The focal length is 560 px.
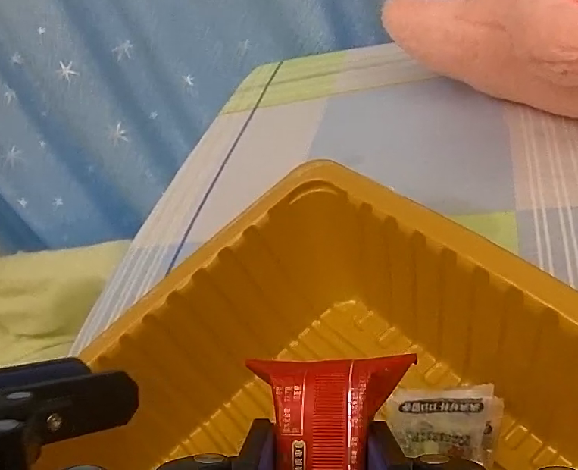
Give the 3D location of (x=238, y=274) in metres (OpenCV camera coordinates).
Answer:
(-0.024, 0.018, 0.265)

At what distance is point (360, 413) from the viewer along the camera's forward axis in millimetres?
128

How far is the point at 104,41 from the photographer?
0.667 meters

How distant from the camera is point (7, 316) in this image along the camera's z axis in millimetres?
914

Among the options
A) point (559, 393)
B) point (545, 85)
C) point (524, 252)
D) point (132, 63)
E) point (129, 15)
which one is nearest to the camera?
point (559, 393)

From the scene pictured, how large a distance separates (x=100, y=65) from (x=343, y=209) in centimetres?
54.2

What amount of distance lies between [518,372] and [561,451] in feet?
0.123

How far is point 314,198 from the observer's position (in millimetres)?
269

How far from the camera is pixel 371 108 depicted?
43.8 cm

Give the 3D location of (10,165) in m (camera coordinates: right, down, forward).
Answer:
(-0.478, -0.129, 0.893)

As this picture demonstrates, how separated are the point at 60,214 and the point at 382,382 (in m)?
0.938

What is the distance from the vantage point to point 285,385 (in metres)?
0.135

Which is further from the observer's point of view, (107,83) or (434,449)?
(107,83)

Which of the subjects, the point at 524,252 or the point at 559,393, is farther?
the point at 524,252

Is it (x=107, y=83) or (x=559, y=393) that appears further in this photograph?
(x=107, y=83)

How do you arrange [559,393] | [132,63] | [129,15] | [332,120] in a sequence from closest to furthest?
[559,393], [332,120], [129,15], [132,63]

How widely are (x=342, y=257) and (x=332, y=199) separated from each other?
3.2 cm

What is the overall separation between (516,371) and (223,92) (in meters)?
0.565

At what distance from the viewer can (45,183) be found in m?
0.921

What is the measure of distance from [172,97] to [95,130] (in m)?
0.119

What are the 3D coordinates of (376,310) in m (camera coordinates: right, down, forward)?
(0.043, 0.037, 0.278)

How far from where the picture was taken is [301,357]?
27.7cm

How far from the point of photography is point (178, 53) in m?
0.665
